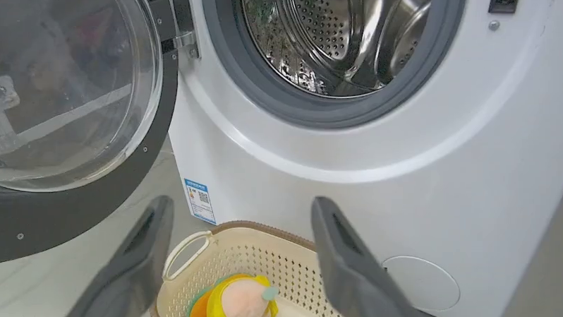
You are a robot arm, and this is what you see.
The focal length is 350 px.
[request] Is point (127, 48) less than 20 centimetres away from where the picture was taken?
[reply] no
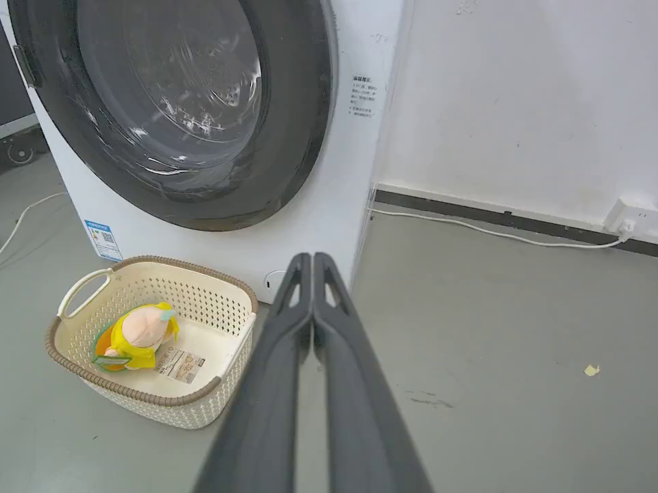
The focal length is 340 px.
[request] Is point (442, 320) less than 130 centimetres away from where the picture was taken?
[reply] yes
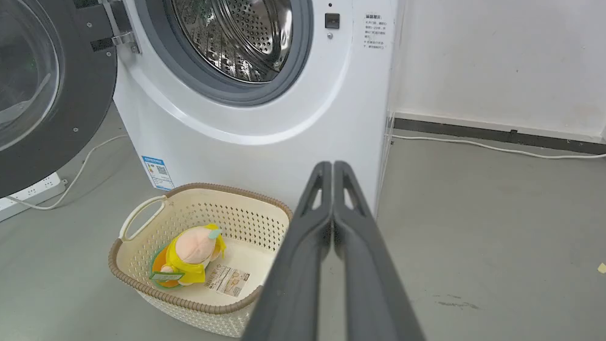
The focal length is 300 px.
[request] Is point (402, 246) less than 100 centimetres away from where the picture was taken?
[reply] yes
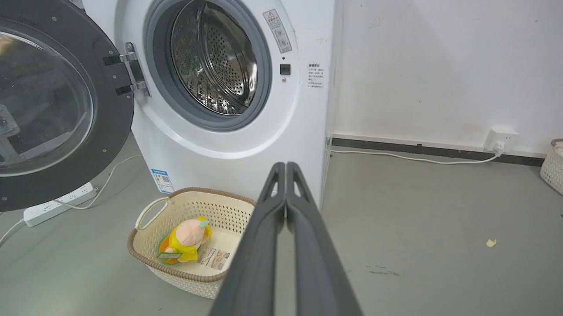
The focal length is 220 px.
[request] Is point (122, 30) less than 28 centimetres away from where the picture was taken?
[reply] no
